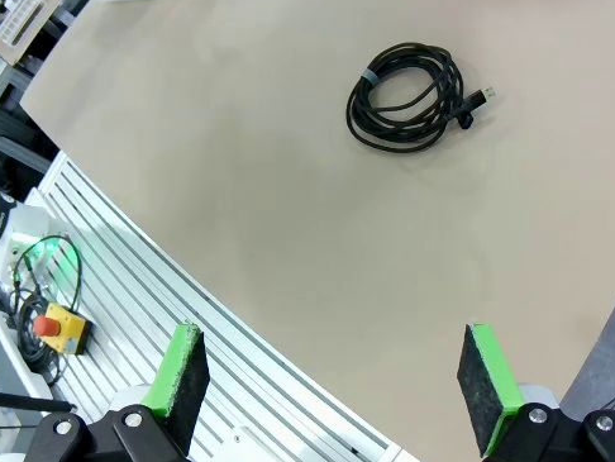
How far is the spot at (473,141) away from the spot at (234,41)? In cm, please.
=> About 39.6 cm.
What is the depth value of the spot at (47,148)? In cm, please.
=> About 203.2 cm.
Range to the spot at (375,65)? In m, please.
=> About 0.500 m.
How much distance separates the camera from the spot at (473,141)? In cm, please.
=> About 44.0 cm.
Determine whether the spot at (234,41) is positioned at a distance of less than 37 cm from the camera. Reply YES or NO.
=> NO.
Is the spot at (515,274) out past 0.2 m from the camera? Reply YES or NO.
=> YES.
